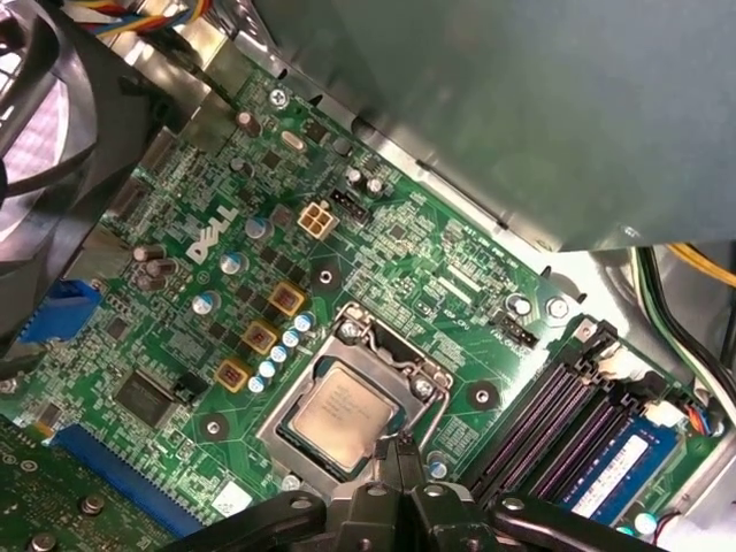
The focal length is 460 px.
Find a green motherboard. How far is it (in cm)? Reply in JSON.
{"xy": [290, 221], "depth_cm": 17.4}
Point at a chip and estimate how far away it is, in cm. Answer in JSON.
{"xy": [139, 396], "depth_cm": 18.0}
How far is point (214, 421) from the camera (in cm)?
18.1
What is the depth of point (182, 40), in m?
0.145
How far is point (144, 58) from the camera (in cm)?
14.5
